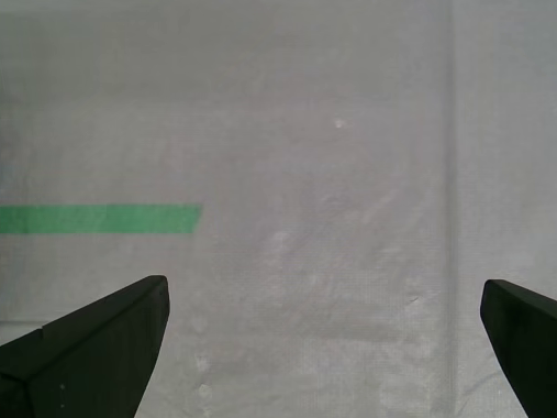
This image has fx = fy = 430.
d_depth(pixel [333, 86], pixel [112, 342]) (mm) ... 195
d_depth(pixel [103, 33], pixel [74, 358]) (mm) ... 215
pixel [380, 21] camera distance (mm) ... 273
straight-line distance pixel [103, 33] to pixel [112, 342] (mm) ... 262
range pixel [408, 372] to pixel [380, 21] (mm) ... 228
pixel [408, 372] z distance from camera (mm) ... 271
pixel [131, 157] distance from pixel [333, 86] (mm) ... 140
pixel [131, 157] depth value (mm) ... 281
